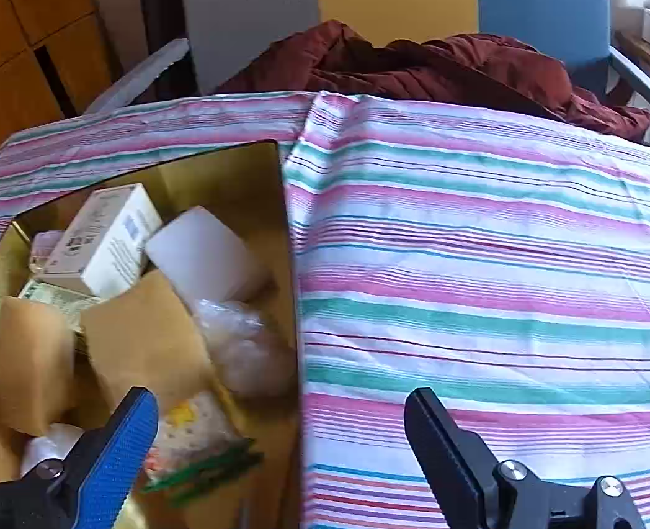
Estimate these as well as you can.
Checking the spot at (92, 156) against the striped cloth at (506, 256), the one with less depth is the striped cloth at (506, 256).
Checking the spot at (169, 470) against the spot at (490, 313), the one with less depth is the spot at (169, 470).
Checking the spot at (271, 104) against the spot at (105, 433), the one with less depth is the spot at (105, 433).
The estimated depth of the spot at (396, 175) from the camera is 32 cm.
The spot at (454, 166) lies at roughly 33 cm from the camera.
